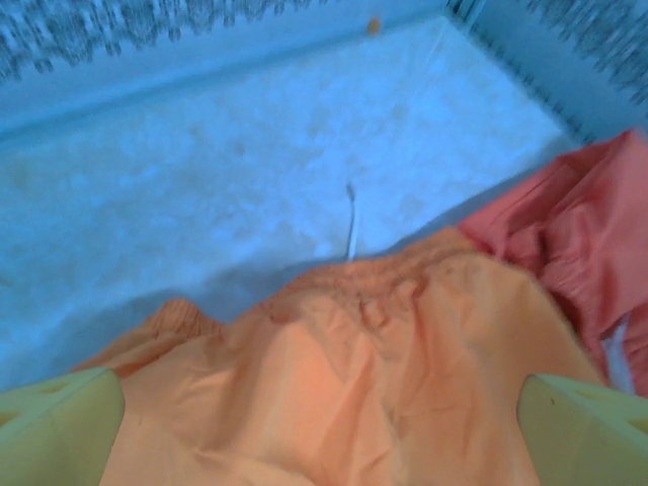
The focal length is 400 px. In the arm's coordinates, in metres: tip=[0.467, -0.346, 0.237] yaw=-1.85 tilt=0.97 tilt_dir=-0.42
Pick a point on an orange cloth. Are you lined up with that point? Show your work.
Orange cloth: at (379, 374)
Where the gripper would land, going straight down: (268, 431)
Gap right in the image ~ 0.066 m
Gap up in the image ~ 0.035 m
Image right, in the arm's axes = (cos(yaw), sin(yaw)) = (cos(-1.85), sin(-1.85)) = (-0.276, -0.961)
Image up, in the arm's axes = (-sin(yaw), cos(yaw)) = (0.961, -0.276)
Move = gap right * image right + gap up * image up = 0.066 * (-0.276, -0.961) + 0.035 * (0.961, -0.276) = (0.015, -0.073) m
Target = tip + move = (0.467, -0.346) + (0.015, -0.073) = (0.482, -0.419) m
Distance to move = sqrt(0.015**2 + (-0.073)**2) = 0.075 m
Lined up (within 0.02 m)? 0.075 >= 0.02, so no
